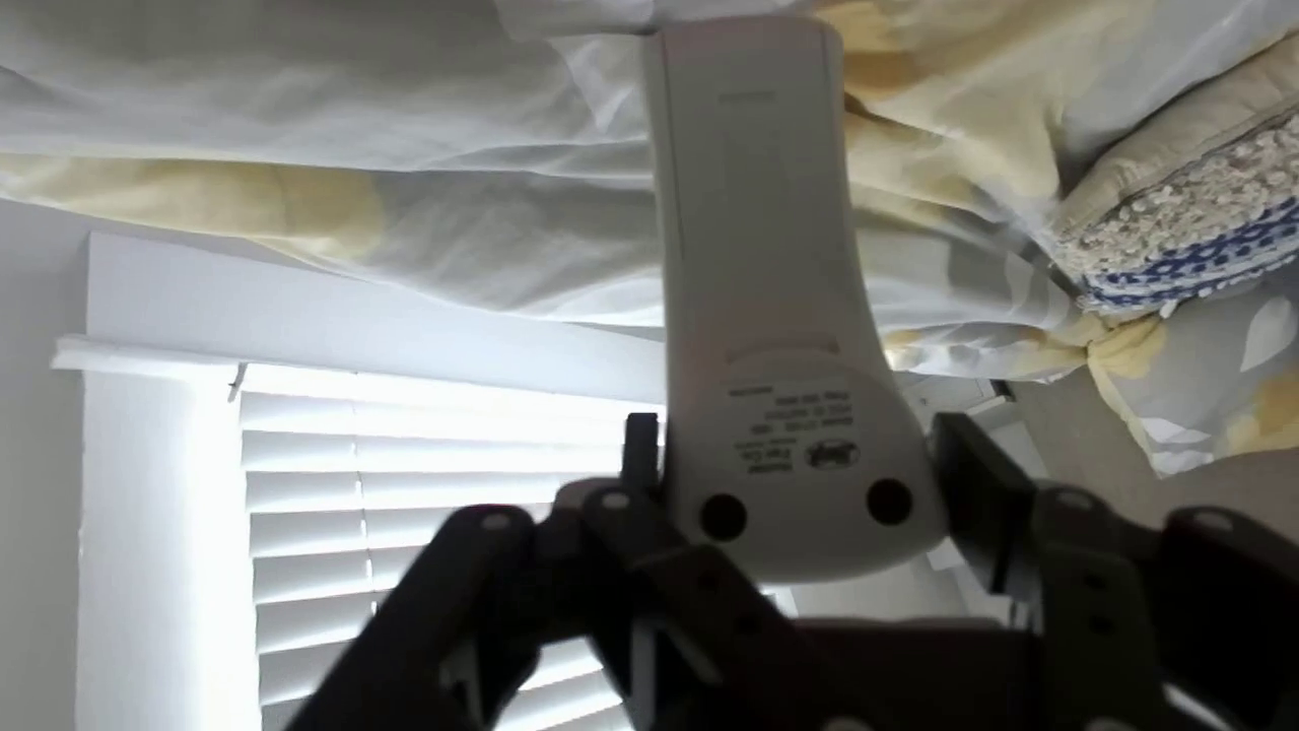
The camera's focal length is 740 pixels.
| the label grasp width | 2 cm |
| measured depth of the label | 15 cm |
